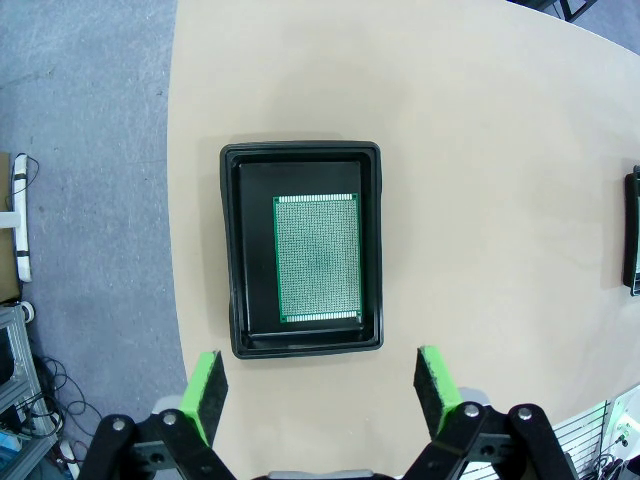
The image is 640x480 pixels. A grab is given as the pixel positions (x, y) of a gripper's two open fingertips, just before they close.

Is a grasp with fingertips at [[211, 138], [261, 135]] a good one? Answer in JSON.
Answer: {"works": false, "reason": "slips"}

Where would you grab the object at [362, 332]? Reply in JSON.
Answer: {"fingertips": [[219, 253], [252, 252]]}

